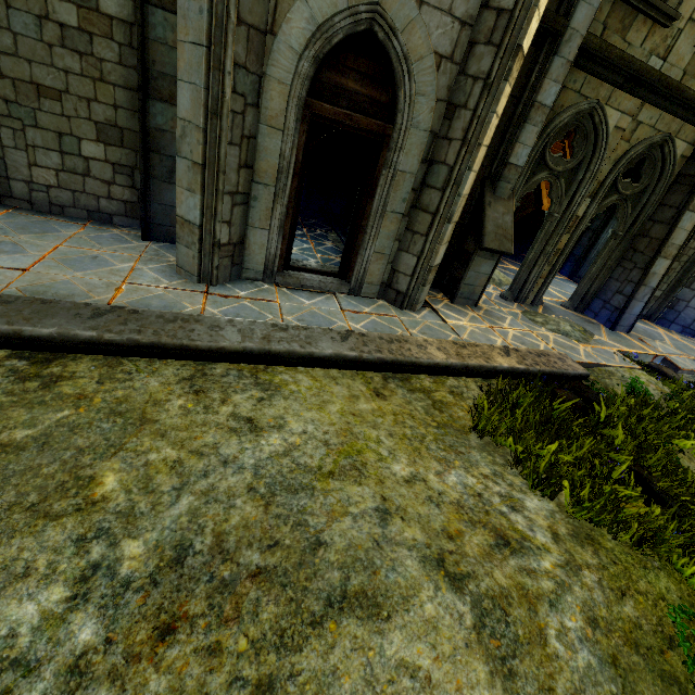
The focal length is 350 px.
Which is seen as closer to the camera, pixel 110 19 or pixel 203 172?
pixel 203 172

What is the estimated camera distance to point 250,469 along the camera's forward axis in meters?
2.93

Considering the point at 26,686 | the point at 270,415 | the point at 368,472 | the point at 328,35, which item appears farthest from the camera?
the point at 328,35

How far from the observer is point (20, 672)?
1.82 m

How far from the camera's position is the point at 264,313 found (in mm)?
5285

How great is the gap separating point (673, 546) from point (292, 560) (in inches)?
120

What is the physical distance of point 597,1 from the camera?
557 cm

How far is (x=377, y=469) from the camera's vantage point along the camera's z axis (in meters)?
3.12

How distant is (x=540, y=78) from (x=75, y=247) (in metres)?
8.30

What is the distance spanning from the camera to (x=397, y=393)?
4.58 m

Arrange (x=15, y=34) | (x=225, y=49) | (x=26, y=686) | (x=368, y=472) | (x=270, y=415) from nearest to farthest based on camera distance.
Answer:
(x=26, y=686) → (x=368, y=472) → (x=270, y=415) → (x=225, y=49) → (x=15, y=34)

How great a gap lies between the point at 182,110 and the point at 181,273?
7.24ft

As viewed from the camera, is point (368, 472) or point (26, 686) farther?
point (368, 472)

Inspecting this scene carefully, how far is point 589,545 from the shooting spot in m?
2.80

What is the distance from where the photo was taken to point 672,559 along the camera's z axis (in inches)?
113

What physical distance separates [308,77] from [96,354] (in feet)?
14.6

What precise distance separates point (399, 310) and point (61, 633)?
5985 millimetres

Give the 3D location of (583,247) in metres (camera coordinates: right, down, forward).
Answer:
(9.05, -3.85, 13.31)

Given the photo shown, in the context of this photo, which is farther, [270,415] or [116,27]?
[116,27]

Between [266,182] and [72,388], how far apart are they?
3760 mm

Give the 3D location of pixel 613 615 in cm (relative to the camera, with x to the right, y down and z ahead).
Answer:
(183, 184, 239)

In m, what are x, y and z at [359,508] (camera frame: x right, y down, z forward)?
(0.10, 1.25, 2.70)

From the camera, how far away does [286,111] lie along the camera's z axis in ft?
15.8
